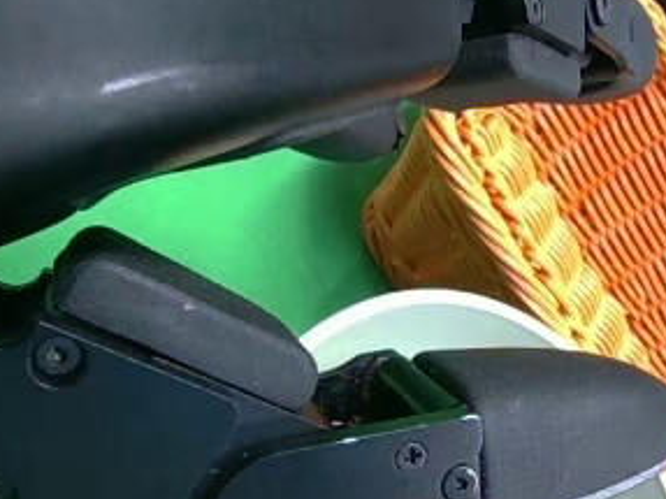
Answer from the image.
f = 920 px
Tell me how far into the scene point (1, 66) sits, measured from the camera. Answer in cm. 5.1
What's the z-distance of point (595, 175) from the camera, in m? 0.443
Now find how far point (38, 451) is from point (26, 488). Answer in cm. 0.3
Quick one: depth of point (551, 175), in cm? 45.0
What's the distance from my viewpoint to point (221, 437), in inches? 2.9
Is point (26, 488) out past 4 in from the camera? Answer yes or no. No
